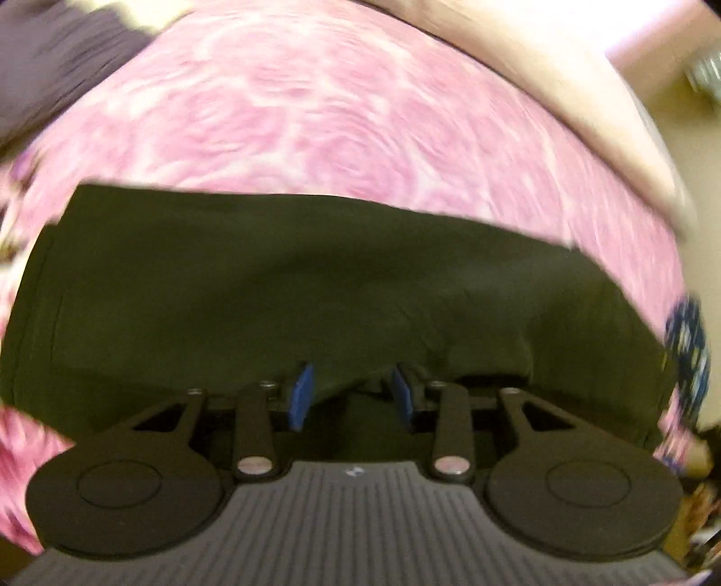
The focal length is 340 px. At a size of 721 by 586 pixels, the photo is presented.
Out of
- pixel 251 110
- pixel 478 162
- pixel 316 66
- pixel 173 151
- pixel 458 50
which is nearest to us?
pixel 173 151

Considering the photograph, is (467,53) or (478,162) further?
(467,53)

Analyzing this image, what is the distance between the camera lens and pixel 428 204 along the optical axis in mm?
322

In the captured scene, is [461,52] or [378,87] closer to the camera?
[378,87]

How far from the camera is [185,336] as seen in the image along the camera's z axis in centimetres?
17.1

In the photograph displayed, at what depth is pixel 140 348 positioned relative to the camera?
163mm

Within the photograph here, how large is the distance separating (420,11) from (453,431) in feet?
1.903

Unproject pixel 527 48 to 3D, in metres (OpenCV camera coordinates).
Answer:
(0.307, -0.425, 0.424)

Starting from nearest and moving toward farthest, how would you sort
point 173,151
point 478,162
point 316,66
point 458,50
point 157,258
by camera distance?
1. point 157,258
2. point 173,151
3. point 316,66
4. point 478,162
5. point 458,50

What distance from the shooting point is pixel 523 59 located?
0.435 m

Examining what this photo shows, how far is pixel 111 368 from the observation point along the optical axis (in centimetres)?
15.5

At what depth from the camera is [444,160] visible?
35.3 cm

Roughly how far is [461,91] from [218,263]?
428 millimetres

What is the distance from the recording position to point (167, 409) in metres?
0.082

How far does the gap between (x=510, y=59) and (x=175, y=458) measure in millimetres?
653

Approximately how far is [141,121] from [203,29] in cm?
16.0

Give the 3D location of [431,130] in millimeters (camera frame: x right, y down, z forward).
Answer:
(91, -187, 360)

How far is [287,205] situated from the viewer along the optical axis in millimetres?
209

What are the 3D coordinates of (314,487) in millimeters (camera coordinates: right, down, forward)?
(-8, 38, 55)

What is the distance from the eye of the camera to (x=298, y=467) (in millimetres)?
61

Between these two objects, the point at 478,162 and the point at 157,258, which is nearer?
the point at 157,258

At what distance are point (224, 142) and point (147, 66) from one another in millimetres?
143

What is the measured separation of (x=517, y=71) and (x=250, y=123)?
48.7 centimetres
